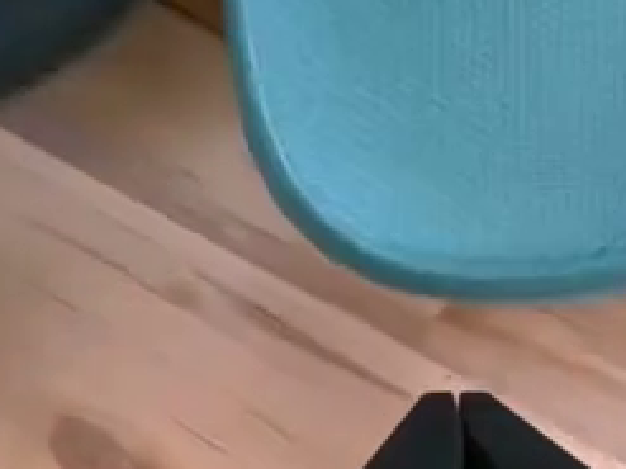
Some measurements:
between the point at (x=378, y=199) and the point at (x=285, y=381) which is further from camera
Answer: the point at (x=285, y=381)
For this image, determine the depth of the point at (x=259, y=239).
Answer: about 20.1 cm
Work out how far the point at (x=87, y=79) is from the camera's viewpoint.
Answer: about 20.5 cm
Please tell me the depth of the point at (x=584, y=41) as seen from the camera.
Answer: about 10.7 cm
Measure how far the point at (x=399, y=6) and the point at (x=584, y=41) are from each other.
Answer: about 2.5 cm
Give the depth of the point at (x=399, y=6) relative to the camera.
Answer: about 11.1 cm
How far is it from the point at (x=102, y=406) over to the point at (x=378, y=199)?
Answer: about 13.0 cm
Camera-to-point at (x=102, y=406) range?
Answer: about 21.1 cm
